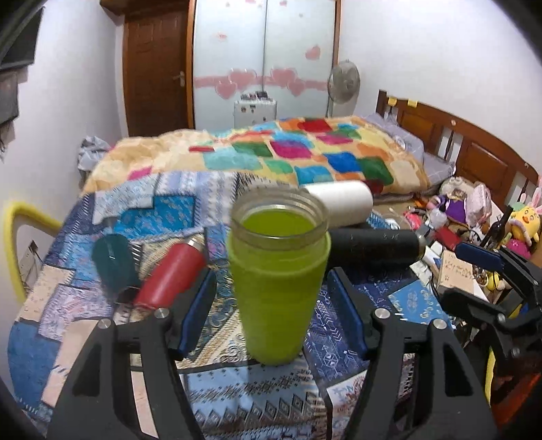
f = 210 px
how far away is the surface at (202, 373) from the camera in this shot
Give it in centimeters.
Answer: 17.6 cm
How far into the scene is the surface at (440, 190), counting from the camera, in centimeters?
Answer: 91.9 cm
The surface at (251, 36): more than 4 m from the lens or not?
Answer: No
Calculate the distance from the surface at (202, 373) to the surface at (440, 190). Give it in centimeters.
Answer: 132.6 cm
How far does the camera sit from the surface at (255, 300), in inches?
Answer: 4.6 in
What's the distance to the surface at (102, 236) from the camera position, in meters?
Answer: 0.243 m
